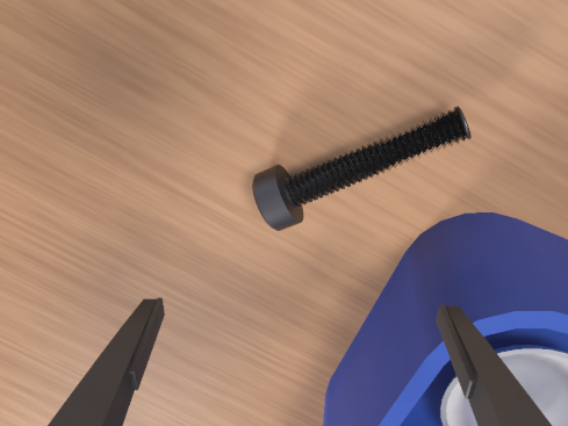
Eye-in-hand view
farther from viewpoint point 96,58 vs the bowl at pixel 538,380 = the bowl at pixel 538,380
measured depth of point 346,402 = 0.25 metres
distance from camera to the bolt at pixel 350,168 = 0.21 metres
